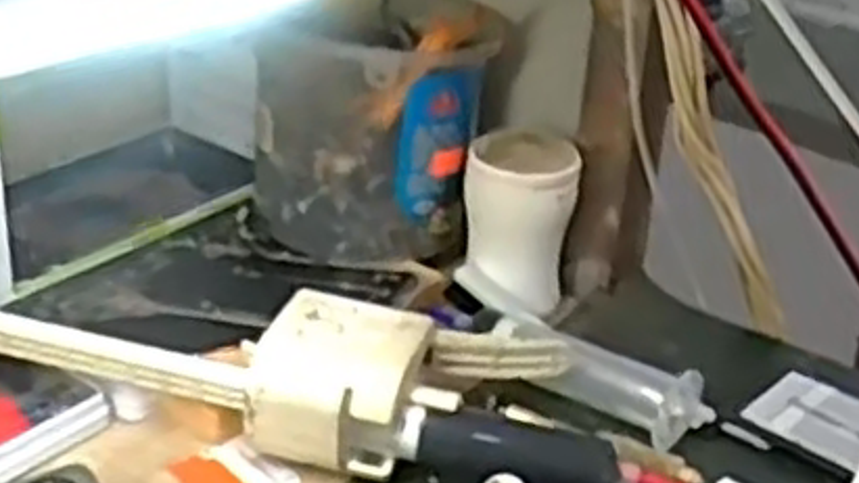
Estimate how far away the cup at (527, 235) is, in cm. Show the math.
Opposite edges: (537, 132), (507, 313)
Real size ≈ 9.0 cm
Apparent size = √((537 - 507)² + (313 - 132)²) = 183 px
Focal length ≈ 1330 px
Distance from the camera = focal length · real size / apparent size = 1330 · 9.0 / 183 = 65.4 cm
